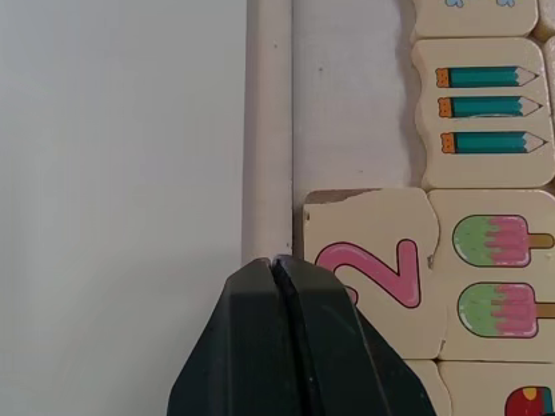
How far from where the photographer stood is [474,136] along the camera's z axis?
0.118 metres

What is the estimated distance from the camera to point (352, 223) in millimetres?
113

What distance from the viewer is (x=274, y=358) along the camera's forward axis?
2.68 inches

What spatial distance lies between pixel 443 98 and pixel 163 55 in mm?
66

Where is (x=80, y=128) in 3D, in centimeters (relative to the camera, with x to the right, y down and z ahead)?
(-4.7, -1.9, 12.1)

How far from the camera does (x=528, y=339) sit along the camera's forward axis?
10.7cm

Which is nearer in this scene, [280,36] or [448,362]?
[448,362]

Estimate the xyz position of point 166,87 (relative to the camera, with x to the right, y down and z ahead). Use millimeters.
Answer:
(-27, -29, 124)

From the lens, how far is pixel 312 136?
0.397 feet

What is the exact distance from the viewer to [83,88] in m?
0.124

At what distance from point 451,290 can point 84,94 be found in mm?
94

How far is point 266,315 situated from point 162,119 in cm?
6.4

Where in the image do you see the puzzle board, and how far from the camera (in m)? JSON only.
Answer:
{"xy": [266, 99], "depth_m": 0.122}

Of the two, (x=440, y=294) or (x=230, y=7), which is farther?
(x=230, y=7)

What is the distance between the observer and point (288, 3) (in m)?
0.129

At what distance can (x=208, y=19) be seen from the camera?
0.129 m
